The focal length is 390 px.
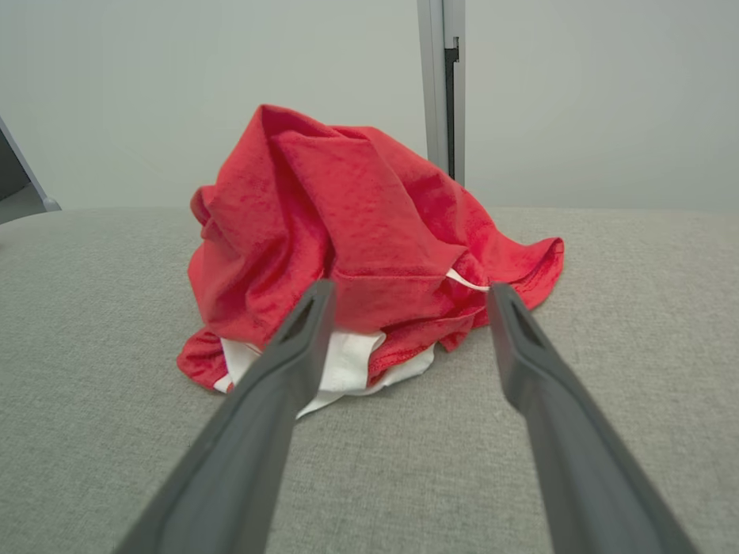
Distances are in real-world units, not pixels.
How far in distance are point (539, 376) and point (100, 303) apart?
1.135ft

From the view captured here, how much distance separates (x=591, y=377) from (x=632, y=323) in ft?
0.187

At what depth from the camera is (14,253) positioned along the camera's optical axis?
0.446 meters

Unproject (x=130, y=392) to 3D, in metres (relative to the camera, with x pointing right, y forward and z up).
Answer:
(-0.137, 0.237, -0.067)

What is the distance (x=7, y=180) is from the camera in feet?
5.996

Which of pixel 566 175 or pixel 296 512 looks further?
pixel 566 175

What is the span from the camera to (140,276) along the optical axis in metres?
0.346

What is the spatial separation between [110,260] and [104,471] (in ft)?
0.790

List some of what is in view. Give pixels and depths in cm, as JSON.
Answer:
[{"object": "garment", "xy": [356, 229], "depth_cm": 16.7}]

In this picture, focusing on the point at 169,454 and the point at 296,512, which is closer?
the point at 296,512

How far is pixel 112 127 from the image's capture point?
32.55 inches

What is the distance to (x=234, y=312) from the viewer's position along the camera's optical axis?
18.9 cm

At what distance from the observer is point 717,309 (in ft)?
0.713

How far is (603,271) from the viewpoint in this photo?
0.263 m

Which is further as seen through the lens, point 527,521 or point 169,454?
point 169,454

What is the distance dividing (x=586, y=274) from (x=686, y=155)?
0.451 m

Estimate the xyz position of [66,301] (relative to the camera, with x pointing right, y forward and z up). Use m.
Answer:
(-0.242, 0.333, -0.019)

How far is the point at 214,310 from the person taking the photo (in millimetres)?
190
